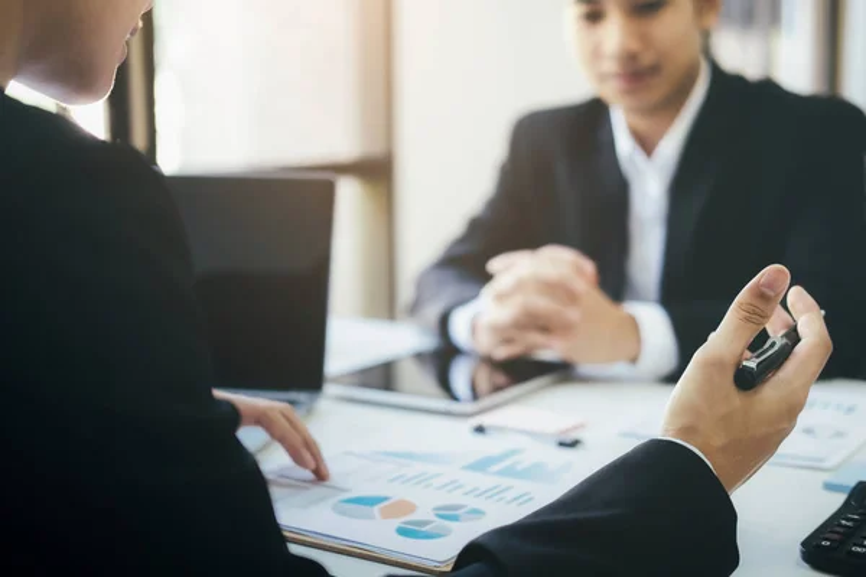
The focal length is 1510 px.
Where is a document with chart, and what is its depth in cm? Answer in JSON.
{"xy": [416, 499], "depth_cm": 117.5}
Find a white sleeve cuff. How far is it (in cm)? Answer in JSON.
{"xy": [654, 341], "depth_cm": 151.8}
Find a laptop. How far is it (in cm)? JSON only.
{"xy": [261, 277], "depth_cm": 146.9}
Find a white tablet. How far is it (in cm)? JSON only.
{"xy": [446, 382], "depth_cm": 152.1}
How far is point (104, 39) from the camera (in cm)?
99.1
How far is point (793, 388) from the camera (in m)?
1.065
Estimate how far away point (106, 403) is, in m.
0.911
